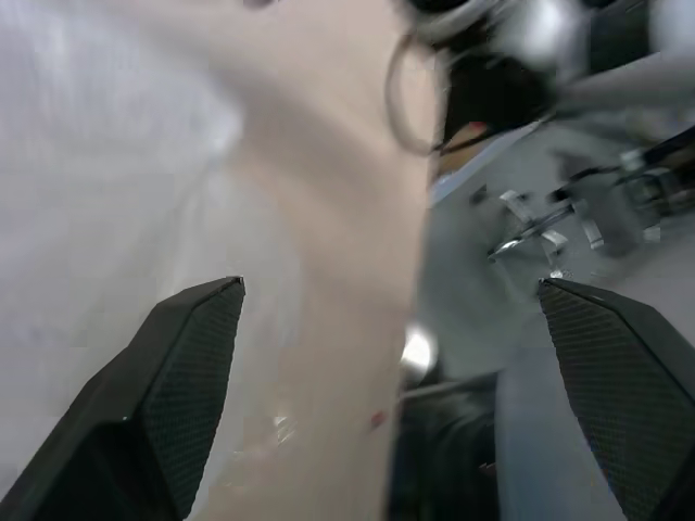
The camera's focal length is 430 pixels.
distance camera point [382, 480]
In meters, please. Leave out the unit.
0.196
Estimate the distance between the camera and point [122, 375]. In meters, please. Leave out the unit.
0.062
Camera distance of point [628, 75] in meters? Leave out the unit.
0.259
What distance is point [621, 398] from the camera at in meters? Leave out the unit.
0.071
Depth estimate for point [422, 134], please. In meters, please. Leave out the unit.
0.358
Compute the depth of point [616, 464] in camera coordinates. In meters, please. Leave out the unit.
0.071
